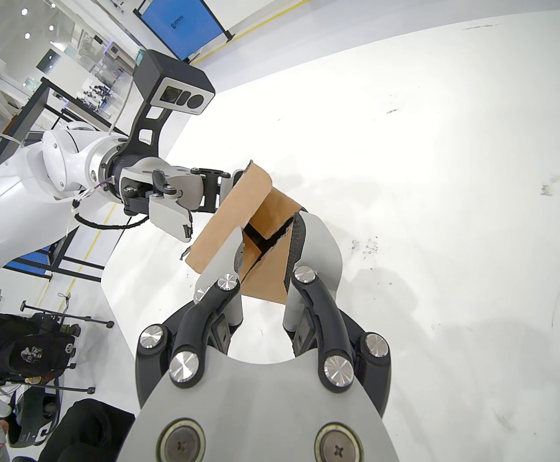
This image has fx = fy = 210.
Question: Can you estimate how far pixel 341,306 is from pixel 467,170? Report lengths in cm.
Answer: Best guess: 15.9 cm.

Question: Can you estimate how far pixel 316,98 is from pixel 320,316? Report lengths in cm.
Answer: Best guess: 33.9 cm.

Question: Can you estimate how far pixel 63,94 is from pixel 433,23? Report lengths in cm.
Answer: Best guess: 203.9 cm.

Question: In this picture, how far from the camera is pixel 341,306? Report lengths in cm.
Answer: I'd estimate 18.1 cm.

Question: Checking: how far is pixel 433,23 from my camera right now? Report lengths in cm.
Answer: 107.9 cm from the camera.

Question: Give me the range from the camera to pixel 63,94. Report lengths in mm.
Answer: Somewhere near 921 mm.

